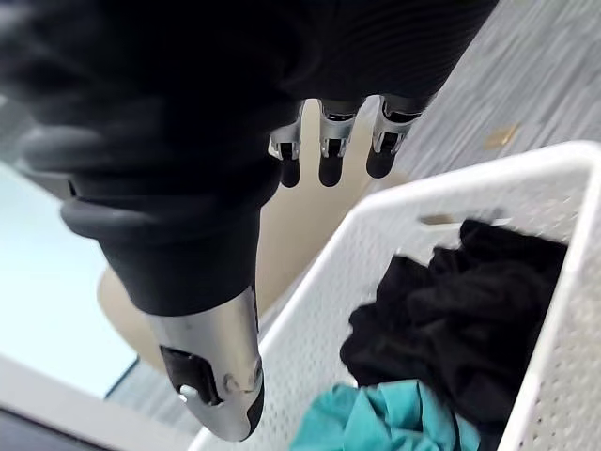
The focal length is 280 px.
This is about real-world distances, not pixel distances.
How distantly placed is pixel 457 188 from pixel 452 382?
169 millimetres

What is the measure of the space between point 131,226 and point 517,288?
0.809 ft

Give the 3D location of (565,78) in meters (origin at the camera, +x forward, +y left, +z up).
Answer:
(0.987, -0.965, 0.556)

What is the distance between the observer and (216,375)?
7.3 centimetres

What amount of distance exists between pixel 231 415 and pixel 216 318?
35mm

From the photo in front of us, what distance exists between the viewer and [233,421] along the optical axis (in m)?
0.082

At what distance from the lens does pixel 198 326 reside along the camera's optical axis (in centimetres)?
6.5

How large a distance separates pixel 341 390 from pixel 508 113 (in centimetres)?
131.6

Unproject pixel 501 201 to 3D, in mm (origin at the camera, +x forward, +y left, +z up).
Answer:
(243, -178, 29)

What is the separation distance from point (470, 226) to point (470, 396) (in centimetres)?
14.4

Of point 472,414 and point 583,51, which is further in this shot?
point 583,51

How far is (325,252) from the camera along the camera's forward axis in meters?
0.353

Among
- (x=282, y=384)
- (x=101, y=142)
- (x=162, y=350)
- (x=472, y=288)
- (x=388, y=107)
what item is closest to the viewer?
(x=101, y=142)

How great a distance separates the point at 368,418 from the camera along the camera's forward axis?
234mm

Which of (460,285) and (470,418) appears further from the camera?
(460,285)

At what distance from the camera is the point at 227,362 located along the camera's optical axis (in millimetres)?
72

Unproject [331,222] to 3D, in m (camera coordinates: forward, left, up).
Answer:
(0.350, -0.048, 0.016)

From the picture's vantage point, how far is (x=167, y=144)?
0.144 feet

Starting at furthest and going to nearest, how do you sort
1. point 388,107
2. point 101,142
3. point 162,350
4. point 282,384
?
point 282,384 > point 388,107 > point 162,350 > point 101,142

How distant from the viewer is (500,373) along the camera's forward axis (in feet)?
0.579

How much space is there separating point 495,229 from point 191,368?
26.5cm

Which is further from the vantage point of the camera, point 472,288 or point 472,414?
point 472,288

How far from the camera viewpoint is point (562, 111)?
2.992 feet
